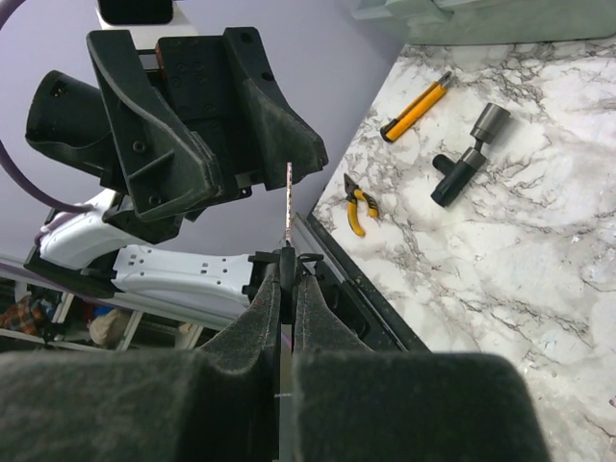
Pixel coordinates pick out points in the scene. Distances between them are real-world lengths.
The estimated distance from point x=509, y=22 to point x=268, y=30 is 0.421 metres.
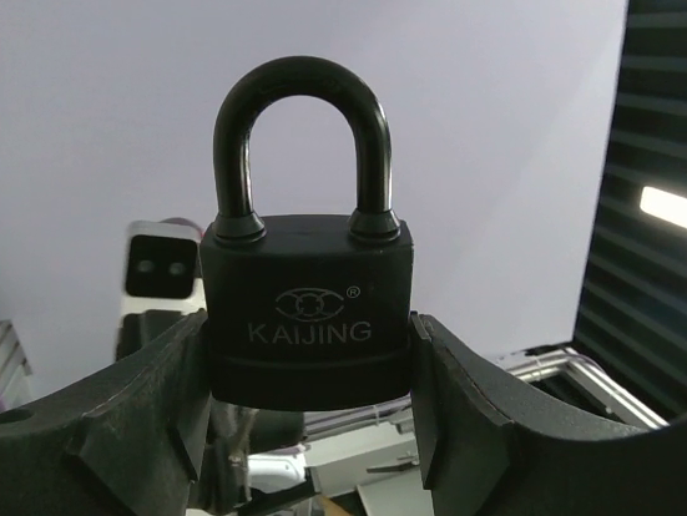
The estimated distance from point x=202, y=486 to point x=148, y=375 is 0.106 metres.
